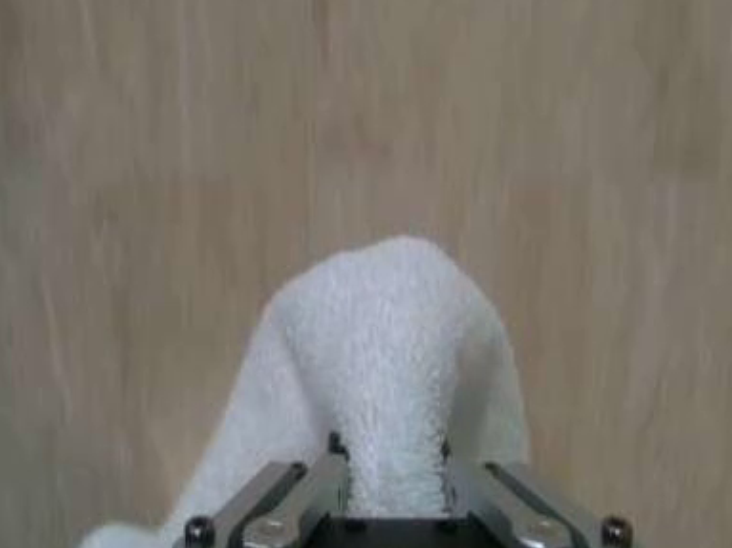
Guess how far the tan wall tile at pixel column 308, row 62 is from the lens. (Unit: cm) Its depth is about 29.6 centimetres.
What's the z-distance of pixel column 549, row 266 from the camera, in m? Roughly 0.318 metres.
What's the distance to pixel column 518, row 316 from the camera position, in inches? Approximately 12.7 inches.
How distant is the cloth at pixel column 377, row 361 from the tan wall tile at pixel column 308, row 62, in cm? Roughly 14.6 centimetres in a straight line.
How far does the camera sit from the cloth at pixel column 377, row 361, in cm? 19.1 centimetres or so.
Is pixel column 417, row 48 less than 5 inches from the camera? No
